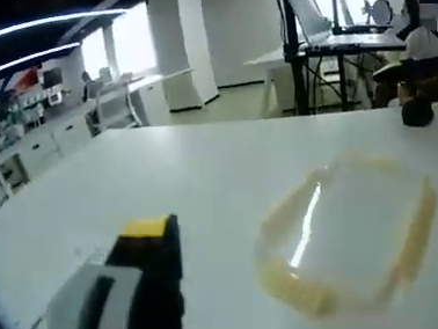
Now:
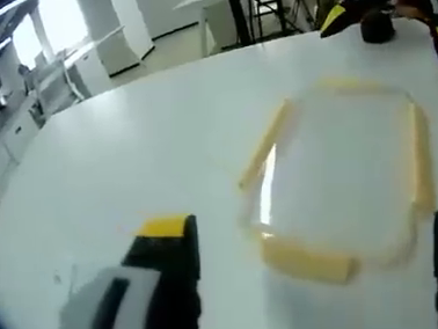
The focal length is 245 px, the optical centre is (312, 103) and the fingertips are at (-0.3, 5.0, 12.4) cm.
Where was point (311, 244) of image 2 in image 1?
[307, 279]
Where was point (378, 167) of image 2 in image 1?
[379, 233]
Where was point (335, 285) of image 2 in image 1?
[315, 316]
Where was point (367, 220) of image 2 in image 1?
[357, 271]
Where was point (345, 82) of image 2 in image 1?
[378, 159]
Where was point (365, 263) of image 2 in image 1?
[343, 302]
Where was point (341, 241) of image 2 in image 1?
[332, 280]
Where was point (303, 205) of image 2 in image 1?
[310, 252]
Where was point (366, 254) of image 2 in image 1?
[347, 295]
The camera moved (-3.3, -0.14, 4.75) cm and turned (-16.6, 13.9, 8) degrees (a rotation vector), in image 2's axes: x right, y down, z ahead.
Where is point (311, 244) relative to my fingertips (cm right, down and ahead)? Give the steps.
In image 1: (307, 279)
Lens distortion: too large to triangulate
Estimated depth ≈ 16.0 cm
Right of the camera ≈ -0.1 cm
Down from the camera ≈ 10.5 cm
From the fingertips = (right, down, depth) - fingertips = (-0.1, 10.5, 16.0) - (-0.3, 5.0, 12.4) = (0.2, 5.5, 3.6) cm
Is that point where the fingertips would close? no
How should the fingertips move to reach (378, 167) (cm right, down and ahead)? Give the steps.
In image 1: (379, 233)
Lens distortion: too large to triangulate
Estimated depth ≈ 20.7 cm
Right of the camera ≈ 5.9 cm
Down from the camera ≈ 5.7 cm
From the fingertips = (right, down, depth) - fingertips = (5.9, 5.7, 20.7) - (-0.3, 5.0, 12.4) = (6.2, 0.7, 8.3) cm
Is that point where the fingertips would close? no
